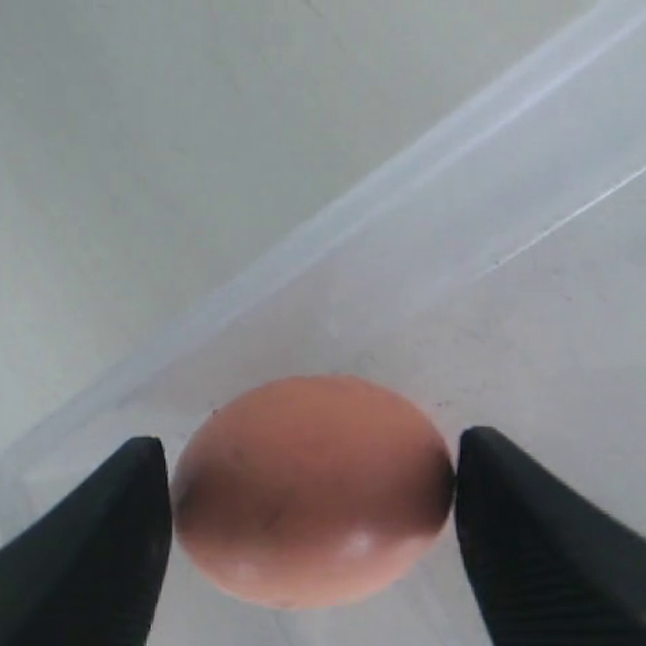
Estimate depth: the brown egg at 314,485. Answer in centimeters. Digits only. 10.9
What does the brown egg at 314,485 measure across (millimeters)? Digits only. 50
